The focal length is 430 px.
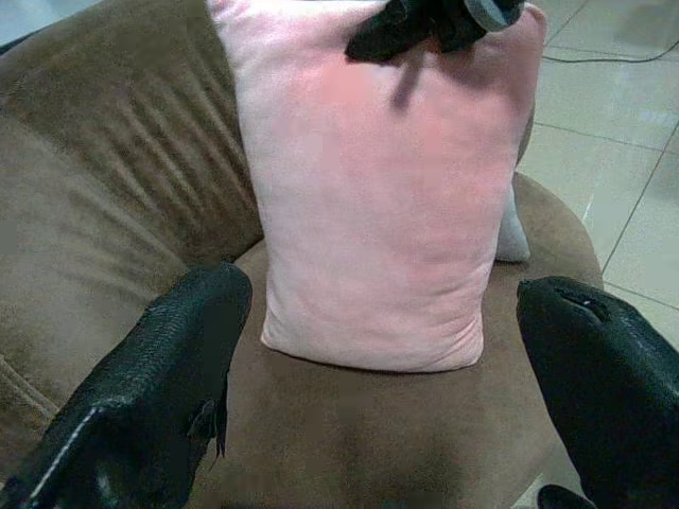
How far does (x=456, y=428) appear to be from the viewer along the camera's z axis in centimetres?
47.2

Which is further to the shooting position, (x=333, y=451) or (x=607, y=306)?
(x=333, y=451)

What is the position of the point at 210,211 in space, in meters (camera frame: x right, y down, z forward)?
(-0.201, -0.062, 0.649)

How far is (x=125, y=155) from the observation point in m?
0.563

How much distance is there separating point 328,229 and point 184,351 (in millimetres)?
355

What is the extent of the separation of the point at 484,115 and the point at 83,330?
1.466 ft

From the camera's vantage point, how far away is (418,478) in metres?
0.450

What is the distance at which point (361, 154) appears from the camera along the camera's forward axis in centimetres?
37.1

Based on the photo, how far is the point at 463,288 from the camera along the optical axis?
1.457ft

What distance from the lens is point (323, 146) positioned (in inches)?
14.84

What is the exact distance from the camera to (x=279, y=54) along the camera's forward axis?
1.165 feet

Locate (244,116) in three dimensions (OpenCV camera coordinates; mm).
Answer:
(-93, -126, 400)

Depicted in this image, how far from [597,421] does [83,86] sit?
644mm

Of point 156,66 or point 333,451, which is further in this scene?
point 156,66

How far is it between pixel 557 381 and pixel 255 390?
1.632ft

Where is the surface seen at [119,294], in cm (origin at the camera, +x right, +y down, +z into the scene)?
(-27.2, 4.9, 52.1)

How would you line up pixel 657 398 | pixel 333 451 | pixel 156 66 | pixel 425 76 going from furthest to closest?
1. pixel 156 66
2. pixel 333 451
3. pixel 425 76
4. pixel 657 398

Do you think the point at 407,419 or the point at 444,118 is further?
the point at 407,419

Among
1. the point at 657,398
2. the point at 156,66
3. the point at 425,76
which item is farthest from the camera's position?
the point at 156,66

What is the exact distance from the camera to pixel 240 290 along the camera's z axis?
0.306ft

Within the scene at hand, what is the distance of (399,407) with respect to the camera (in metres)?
0.491

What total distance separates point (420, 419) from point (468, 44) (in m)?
0.375

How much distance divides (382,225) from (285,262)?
4.82 inches
